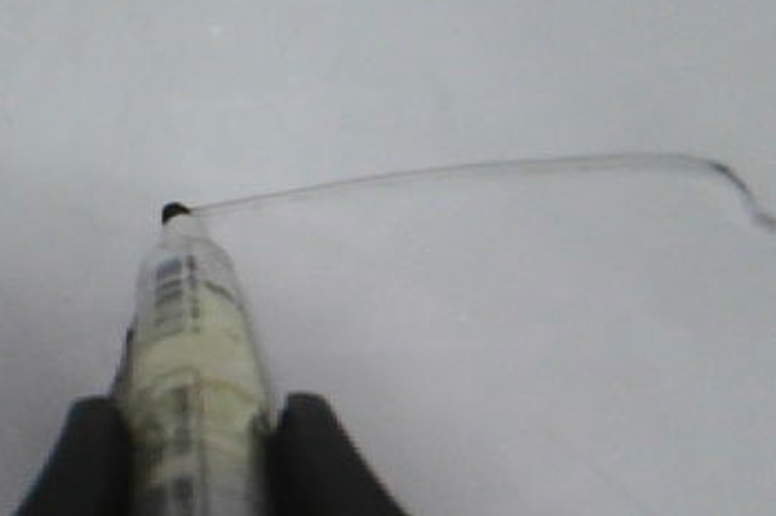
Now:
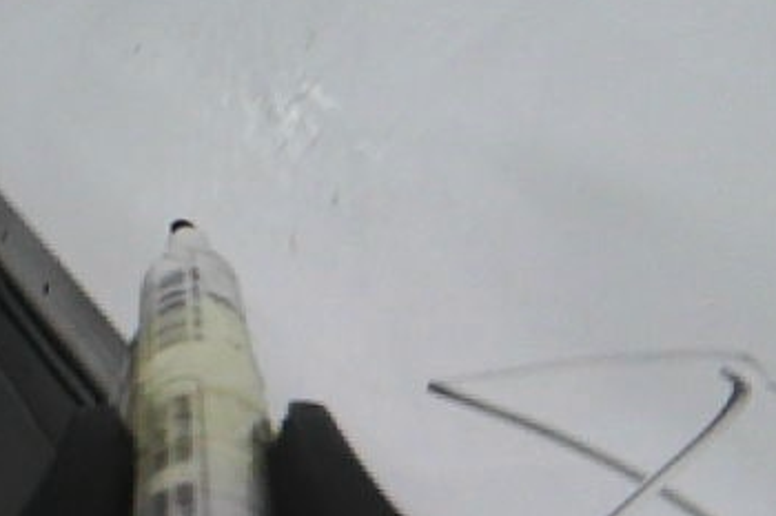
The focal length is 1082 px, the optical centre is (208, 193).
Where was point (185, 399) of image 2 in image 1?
moved
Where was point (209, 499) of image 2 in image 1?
moved
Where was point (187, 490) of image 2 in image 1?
moved
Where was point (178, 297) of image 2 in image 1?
moved
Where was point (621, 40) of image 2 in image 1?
out of view
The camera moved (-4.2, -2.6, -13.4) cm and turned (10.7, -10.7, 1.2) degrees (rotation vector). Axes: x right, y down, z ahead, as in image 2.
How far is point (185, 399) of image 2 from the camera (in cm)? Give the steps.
Match in image 1: it moved, so can't triangulate
Depth ≈ 10.9 cm
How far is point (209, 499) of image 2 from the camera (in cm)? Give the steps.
Match in image 1: it moved, so can't triangulate
Depth ≈ 9.5 cm
